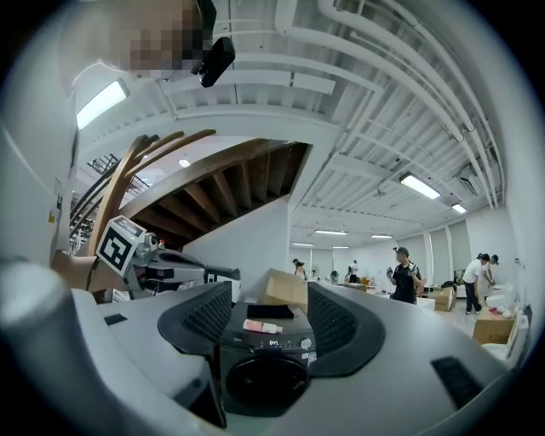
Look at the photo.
**Question:** How far back from the lens is pixel (241, 167), in metres?
**Answer:** ~1.15 metres

**Question:** Tell me the distance from the viewpoint to pixel (230, 251). Answer in metres.
**Answer:** ~2.01 metres

**Question:** From where this photo was taken, how far away is pixel (262, 338), in metres?
**Answer:** ~0.53 metres

**Question:** Which sits closer to the camera, pixel (261, 189) or pixel (283, 288), in this frame?
**Answer:** pixel (283, 288)

**Question:** How far back from the lens is pixel (230, 254), in metres?
**Answer:** ~2.00 metres

**Question:** Can you measure pixel (230, 254) to pixel (230, 251), in metres?
**Answer:** ~0.04 metres

